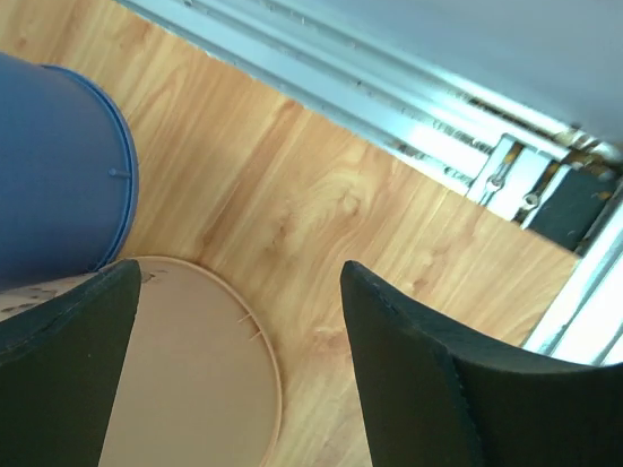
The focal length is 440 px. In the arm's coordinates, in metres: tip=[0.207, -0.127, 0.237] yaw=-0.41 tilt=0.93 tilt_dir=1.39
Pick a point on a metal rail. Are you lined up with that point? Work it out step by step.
Metal rail: at (352, 71)
Going straight down, the gripper lands at: (329, 247)
Gap right in the picture ≈ 0.018 m
Gap up in the picture ≈ 0.154 m
Picture right, in the arm's axes = (cos(yaw), sin(yaw)) = (cos(-0.41), sin(-0.41)) = (0.917, -0.399)
Picture up, in the arm's axes = (-sin(yaw), cos(yaw)) = (0.399, 0.917)
Move = gap right × picture right + gap up × picture up = 0.018 × (0.917, -0.399) + 0.154 × (0.399, 0.917) = (0.078, 0.134) m
New position = tip + move = (0.207, -0.127) + (0.078, 0.134) = (0.285, 0.007) m
Length of the move = √(0.078² + 0.134²) = 0.155 m
Lined up (within 0.02 m)? 0.155 ≥ 0.02, so no
